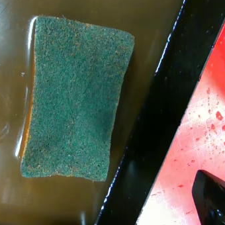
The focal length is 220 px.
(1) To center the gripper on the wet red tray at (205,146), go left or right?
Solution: Relative to the gripper, the wet red tray at (205,146) is on the right.
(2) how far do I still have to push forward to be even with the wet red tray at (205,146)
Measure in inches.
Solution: Looking down the gripper's axis, the fingertips are behind the wet red tray at (205,146) by 2.8 in.
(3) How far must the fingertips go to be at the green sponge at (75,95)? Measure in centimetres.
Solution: Measured from the fingertips, the green sponge at (75,95) is 6.1 cm away.
